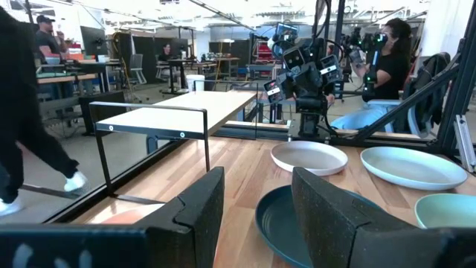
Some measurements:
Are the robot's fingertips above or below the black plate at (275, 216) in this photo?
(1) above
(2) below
1
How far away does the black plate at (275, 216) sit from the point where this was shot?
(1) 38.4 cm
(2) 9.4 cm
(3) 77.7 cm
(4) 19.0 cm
1
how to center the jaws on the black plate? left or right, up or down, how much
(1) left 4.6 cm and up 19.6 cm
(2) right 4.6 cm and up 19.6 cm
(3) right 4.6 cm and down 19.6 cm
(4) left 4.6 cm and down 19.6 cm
3
